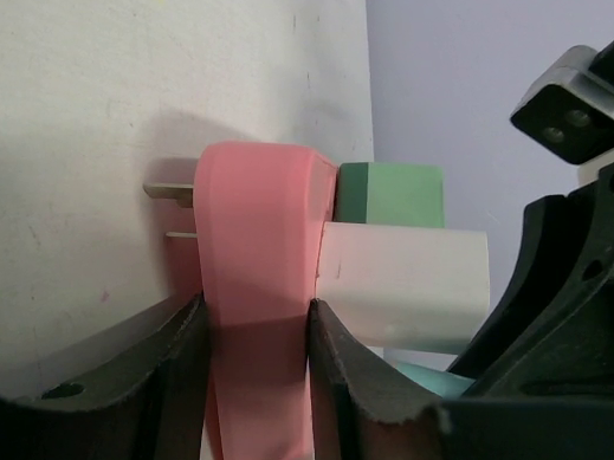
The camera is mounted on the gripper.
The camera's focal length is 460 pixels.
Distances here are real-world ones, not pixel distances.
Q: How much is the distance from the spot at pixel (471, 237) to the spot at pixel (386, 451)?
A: 12.1 cm.
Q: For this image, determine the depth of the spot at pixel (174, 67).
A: 15.3 cm.
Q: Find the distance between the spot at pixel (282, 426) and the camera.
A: 15.1 cm.
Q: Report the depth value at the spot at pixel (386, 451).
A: 4.8 cm.
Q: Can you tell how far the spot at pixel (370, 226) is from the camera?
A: 16.1 cm.
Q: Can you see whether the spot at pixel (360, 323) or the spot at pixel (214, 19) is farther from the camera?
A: The spot at pixel (214, 19).
